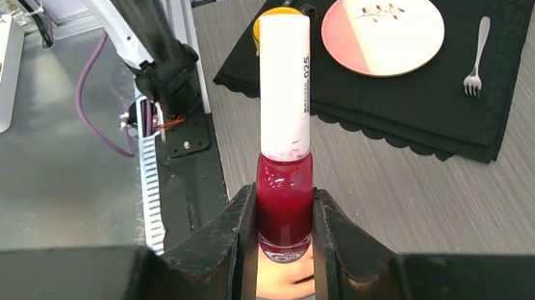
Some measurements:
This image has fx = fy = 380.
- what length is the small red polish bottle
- Probably 85 mm.
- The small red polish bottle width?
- Looks like 16 mm.
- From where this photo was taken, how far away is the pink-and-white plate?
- It's about 659 mm away.
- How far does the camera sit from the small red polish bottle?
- Roughly 124 mm from the viewpoint.
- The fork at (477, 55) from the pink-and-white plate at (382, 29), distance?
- Straight line: 163 mm.
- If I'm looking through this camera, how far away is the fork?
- Its depth is about 613 mm.
